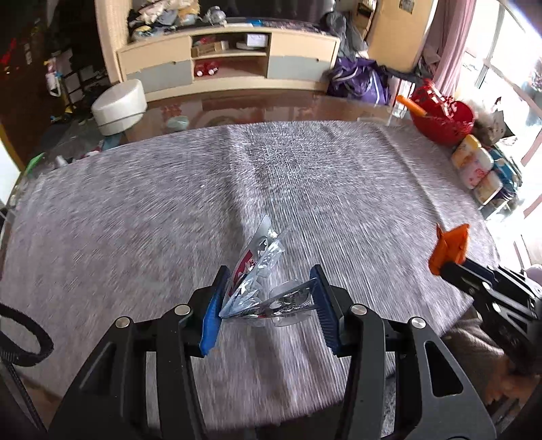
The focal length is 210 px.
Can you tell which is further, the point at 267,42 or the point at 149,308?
the point at 267,42

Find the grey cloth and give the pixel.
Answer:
(169, 210)

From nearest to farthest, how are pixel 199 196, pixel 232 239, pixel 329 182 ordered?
1. pixel 232 239
2. pixel 199 196
3. pixel 329 182

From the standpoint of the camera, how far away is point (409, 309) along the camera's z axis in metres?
0.18

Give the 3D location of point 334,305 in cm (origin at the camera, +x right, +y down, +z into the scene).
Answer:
(2.6, 3.6, 7.6)

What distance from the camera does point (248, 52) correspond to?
105.0 centimetres

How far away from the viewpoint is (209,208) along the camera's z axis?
23.2 cm

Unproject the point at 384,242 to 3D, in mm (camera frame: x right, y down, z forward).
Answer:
(140, 31, 230)

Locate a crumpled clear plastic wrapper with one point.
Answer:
(261,281)

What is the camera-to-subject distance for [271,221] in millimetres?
231

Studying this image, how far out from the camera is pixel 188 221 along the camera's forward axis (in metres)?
0.22

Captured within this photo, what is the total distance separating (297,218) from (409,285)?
0.16 metres

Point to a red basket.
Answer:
(444,118)

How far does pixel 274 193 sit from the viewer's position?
25.3cm

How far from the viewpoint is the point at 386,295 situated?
0.634 ft

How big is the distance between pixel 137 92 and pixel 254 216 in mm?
1120

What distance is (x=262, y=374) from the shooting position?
0.473 ft

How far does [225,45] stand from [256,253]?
5.055 feet

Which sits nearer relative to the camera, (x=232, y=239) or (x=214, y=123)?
(x=232, y=239)

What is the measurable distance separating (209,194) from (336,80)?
144.8 cm
